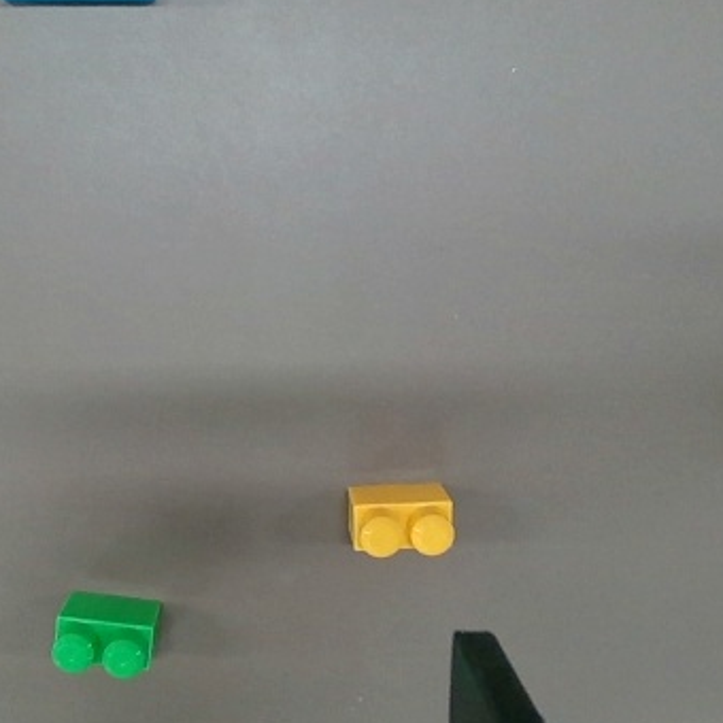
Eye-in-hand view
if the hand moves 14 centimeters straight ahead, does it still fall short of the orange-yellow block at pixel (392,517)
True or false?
true
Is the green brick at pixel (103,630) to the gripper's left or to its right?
left
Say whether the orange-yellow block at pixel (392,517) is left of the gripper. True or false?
false
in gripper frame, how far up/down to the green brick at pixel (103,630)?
down by 15.8 centimeters
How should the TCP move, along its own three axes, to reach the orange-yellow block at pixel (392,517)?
right by 8.9 centimeters, down by 8.0 centimeters and forward by 33.9 centimeters
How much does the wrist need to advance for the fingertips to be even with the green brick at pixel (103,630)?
approx. 35.1 centimeters
